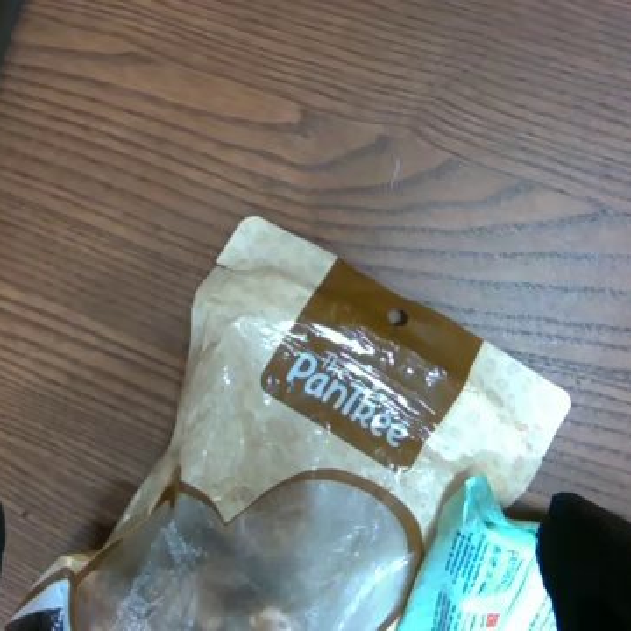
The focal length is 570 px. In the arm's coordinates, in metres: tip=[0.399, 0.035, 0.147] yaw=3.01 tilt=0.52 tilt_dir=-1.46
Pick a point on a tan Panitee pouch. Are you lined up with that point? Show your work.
Tan Panitee pouch: pixel (354, 404)
Where the gripper would land: (305, 417)
Error right in the image: about 0.019 m
Error up in the image: about 0.006 m
Image right, in the arm's axes = (cos(yaw), sin(yaw)) = (cos(3.01), sin(3.01)) = (-0.991, 0.131)
Image up, in the arm's axes = (-sin(yaw), cos(yaw)) = (-0.131, -0.991)
Move = error right * image right + error up * image up = 0.019 * (-0.991, 0.131) + 0.006 * (-0.131, -0.991) = (-0.020, -0.003) m
New position = tip + move = (0.399, 0.035) + (-0.020, -0.003) = (0.379, 0.032) m
Distance to move = sqrt((-0.020)^2 + (-0.003)^2) = 0.02022 m
Lined up (within 0.02 m)? 0.02022 >= 0.02, so no
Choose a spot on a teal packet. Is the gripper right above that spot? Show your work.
Teal packet: pixel (479, 589)
Where the gripper would land: (305, 417)
Error right in the image: about 0.064 m
Error up in the image: about -0.059 m
Image right, in the arm's axes = (cos(yaw), sin(yaw)) = (cos(3.01), sin(3.01)) = (-0.991, 0.131)
Image up, in the arm's axes = (-sin(yaw), cos(yaw)) = (-0.131, -0.991)
Move = error right * image right + error up * image up = 0.064 * (-0.991, 0.131) + (-0.059) * (-0.131, -0.991) = (-0.056, 0.067) m
New position = tip + move = (0.399, 0.035) + (-0.056, 0.067) = (0.343, 0.102) m
Distance to move = sqrt((-0.056)^2 + 0.067^2) = 0.087 m
Lined up (within 0.02 m)? 0.087 >= 0.02, so no
